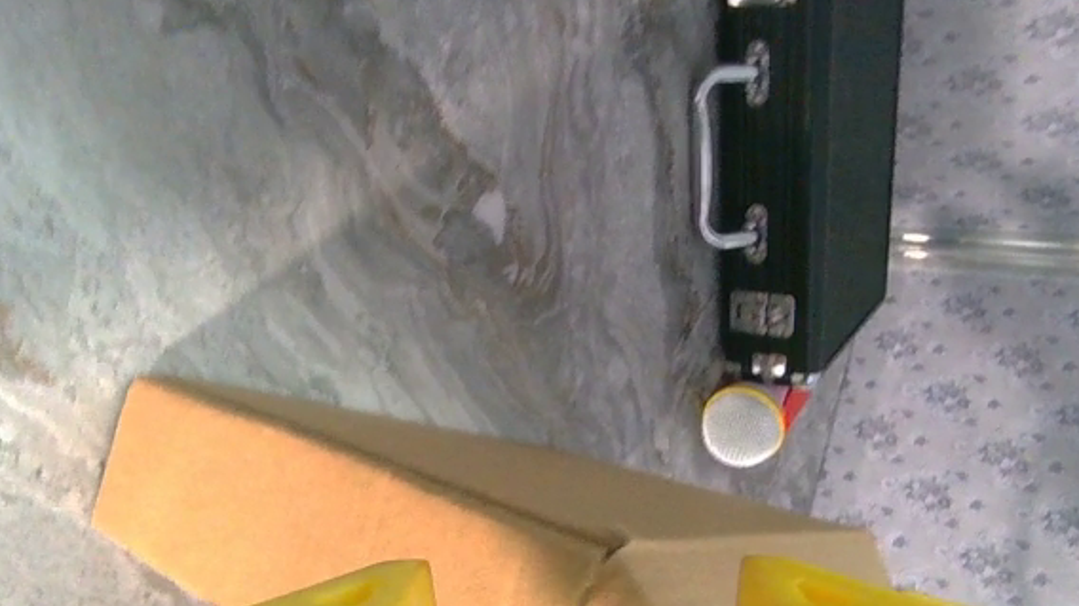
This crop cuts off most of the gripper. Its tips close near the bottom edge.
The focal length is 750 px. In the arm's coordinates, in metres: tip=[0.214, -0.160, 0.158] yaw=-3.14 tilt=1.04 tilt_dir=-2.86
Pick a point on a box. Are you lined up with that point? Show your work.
Box: pixel (316, 470)
Spot straight below the gripper: (38, 404)
Gap right in the picture ≈ 0.020 m
Gap up in the picture ≈ -0.007 m
Picture right, in the arm's axes = (cos(yaw), sin(yaw)) = (cos(-3.14), sin(-3.14)) = (-1.000, -0.002)
Picture up, in the arm's axes = (-sin(yaw), cos(yaw)) = (0.002, -1.000)
Move = gap right * picture right + gap up * picture up = 0.020 * (-1.000, -0.002) + (-0.007) * (0.002, -1.000) = (-0.020, 0.007) m
Goal = tip + move = (0.214, -0.160) + (-0.020, 0.007) = (0.194, -0.153) m
Distance to move = sqrt((-0.020)^2 + 0.007^2) = 0.021 m
Lined up (within 0.02 m)? 0.021 >= 0.02, so no
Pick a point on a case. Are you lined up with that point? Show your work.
Case: pixel (819, 109)
Spot straight below the gripper: (38, 404)
Gap right in the picture ≈ 0.374 m
Gap up in the picture ≈ 0.083 m
Picture right, in the arm's axes = (cos(yaw), sin(yaw)) = (cos(-3.14), sin(-3.14)) = (-1.000, -0.002)
Picture up, in the arm's axes = (-sin(yaw), cos(yaw)) = (0.002, -1.000)
Move = gap right * picture right + gap up * picture up = 0.374 * (-1.000, -0.002) + 0.083 * (0.002, -1.000) = (-0.374, -0.084) m
Goal = tip + move = (0.214, -0.160) + (-0.374, -0.084) = (-0.160, -0.244) m
Distance to move = sqrt((-0.374)^2 + (-0.084)^2) = 0.383 m
Lined up (within 0.02 m)? 0.383 >= 0.02, so no
